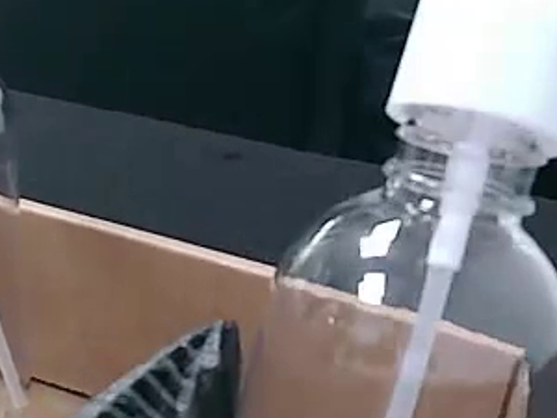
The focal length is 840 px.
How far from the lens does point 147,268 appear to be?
0.609 ft

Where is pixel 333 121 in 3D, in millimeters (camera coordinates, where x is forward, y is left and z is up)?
(694, -45, 72)

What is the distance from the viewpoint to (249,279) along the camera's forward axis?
180 mm

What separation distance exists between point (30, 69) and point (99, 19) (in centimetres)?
7.1

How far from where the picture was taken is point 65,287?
7.67 inches

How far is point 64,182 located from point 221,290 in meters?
0.148

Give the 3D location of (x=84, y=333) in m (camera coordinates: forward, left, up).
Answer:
(0.201, 0.045, -0.029)

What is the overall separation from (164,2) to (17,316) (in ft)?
1.535

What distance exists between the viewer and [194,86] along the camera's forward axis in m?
0.668

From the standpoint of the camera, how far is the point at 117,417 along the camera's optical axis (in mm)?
104

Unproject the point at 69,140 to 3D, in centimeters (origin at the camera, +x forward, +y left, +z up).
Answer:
(34.2, 8.3, 2.8)

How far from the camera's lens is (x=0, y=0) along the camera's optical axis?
0.625 meters

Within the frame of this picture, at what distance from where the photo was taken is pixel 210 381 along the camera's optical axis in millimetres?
114

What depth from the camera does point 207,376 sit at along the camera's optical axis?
4.47 inches

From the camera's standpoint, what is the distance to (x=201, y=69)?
66.1 centimetres

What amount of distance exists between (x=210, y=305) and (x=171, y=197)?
0.418ft
